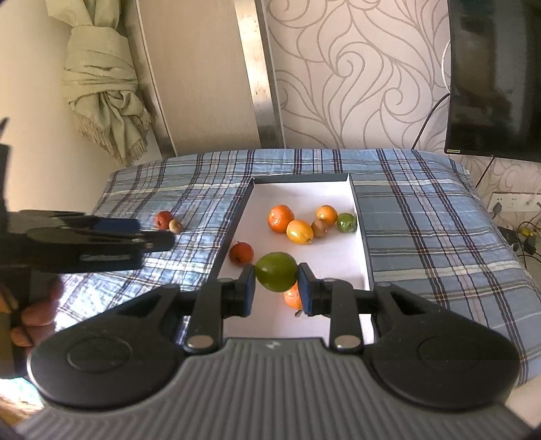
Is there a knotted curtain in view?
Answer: yes
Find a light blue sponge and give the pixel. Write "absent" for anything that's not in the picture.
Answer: absent
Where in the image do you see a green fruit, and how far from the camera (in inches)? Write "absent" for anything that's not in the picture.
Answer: (276, 271), 5.2 inches
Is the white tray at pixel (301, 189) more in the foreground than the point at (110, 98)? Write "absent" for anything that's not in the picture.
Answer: yes
